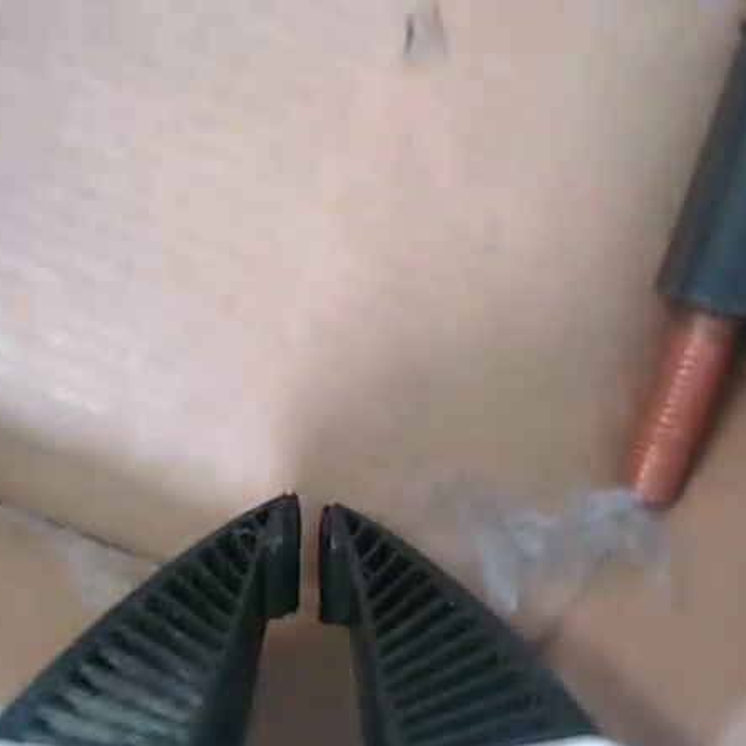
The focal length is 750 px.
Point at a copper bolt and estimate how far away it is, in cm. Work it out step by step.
Position in the image: (701, 338)
Opposite edges: (650, 505), (708, 313)
Span in pixels = sqrt((708 - 650)**2 + (505 - 313)**2) = 201 px
True span ~ 3.5 cm
Distance from the camera = focal length * true span / span in pixels = 750 * 3.5 / 201 = 13.1 cm
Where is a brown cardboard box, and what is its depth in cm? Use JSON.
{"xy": [184, 260], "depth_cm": 14.3}
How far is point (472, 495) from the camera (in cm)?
14.8
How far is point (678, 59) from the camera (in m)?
0.128
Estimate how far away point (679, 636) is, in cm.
11.9
